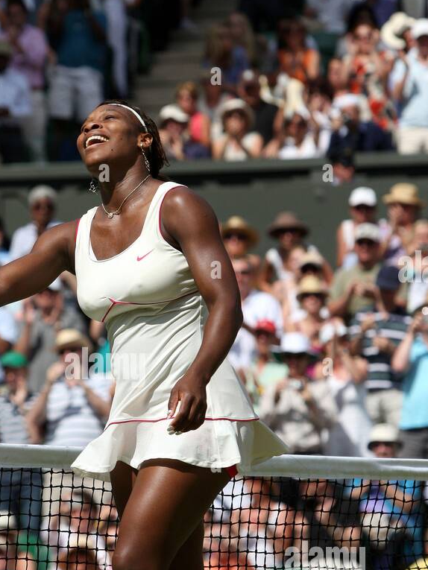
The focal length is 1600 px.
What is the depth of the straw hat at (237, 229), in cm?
1241.4
